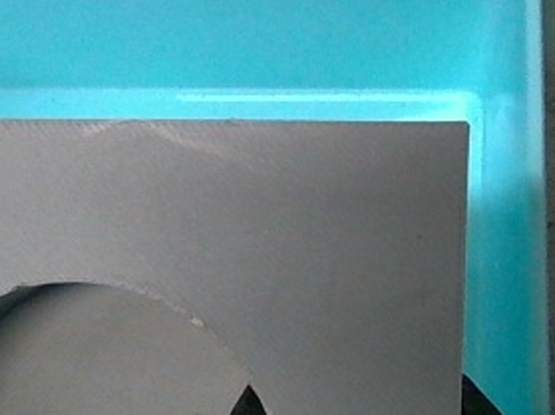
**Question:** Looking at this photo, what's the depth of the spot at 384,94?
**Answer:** The camera is 34.0cm from the spot at 384,94.

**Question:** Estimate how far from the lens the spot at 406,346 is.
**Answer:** Estimated at 8.4cm.

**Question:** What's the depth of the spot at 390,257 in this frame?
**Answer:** The spot at 390,257 sits about 8.4cm away.

